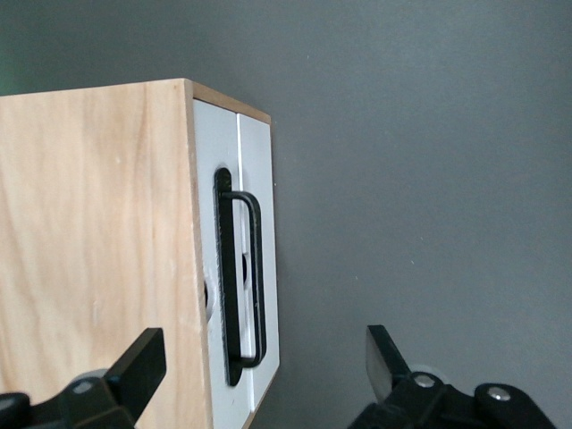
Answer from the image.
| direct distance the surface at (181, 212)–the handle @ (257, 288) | 9.9 centimetres |
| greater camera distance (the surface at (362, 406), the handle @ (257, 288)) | the surface at (362, 406) |
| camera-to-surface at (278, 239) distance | 46.6 centimetres |
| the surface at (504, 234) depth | 39.9 centimetres |
